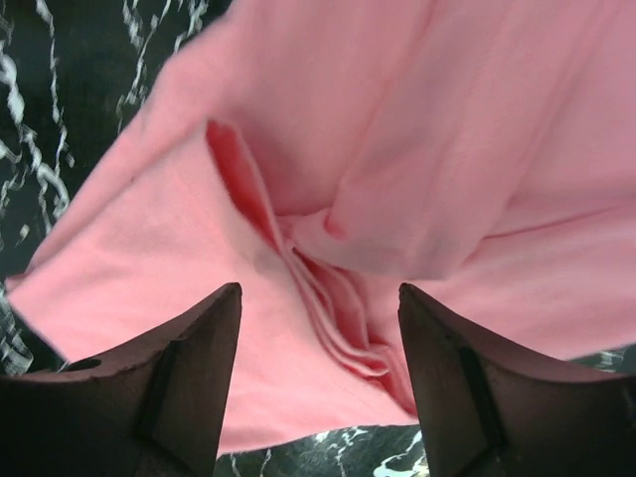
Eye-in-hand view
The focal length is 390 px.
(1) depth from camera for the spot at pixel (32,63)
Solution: 17.7 centimetres
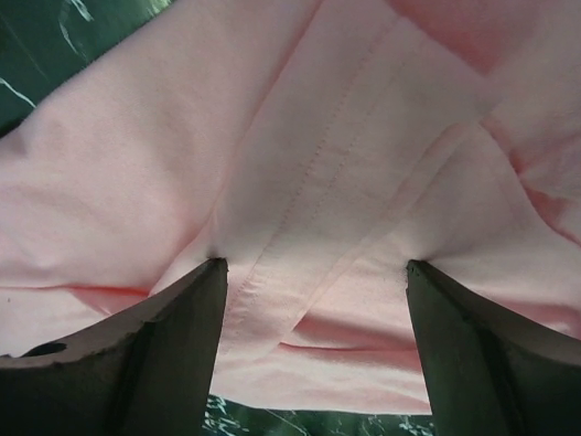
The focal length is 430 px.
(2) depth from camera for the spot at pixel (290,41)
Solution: 10.3 centimetres
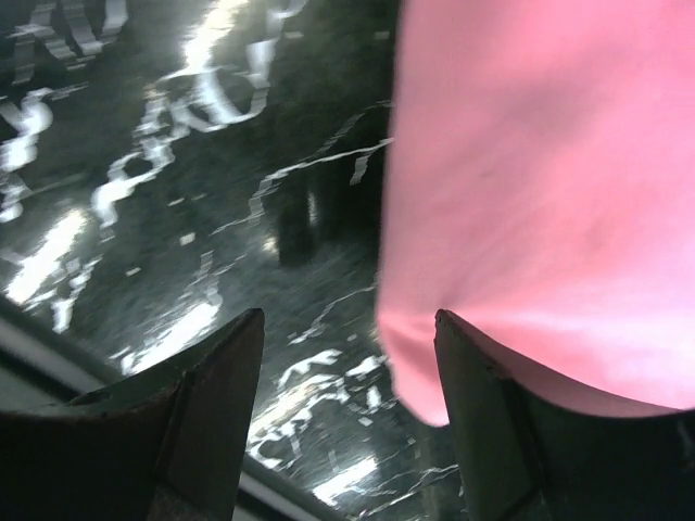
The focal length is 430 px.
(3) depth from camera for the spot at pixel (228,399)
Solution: 10.8 centimetres
